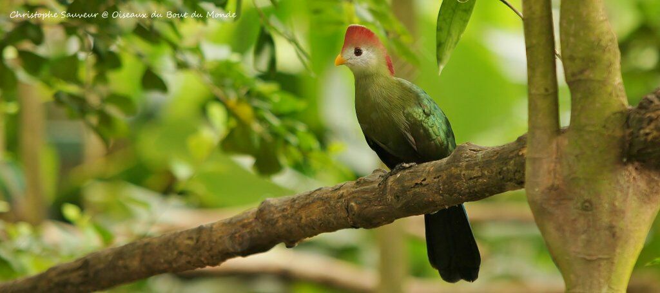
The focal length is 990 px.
estimated depth of the bird @ x=408, y=143:
1.49 m.
direct distance the point at x=374, y=203–the bird @ x=408, y=143:
0.13 m.
the point at x=245, y=237 depth from viewpoint:
1.58 m.
the point at x=378, y=67 observed depth:
1.45 m.
camera-to-point at x=374, y=203 distance:
1.41 m.
the point at x=539, y=109 depth value:
1.12 m.
estimated 3D distance, the point at x=378, y=67 to the point at x=539, y=109:
0.38 m.
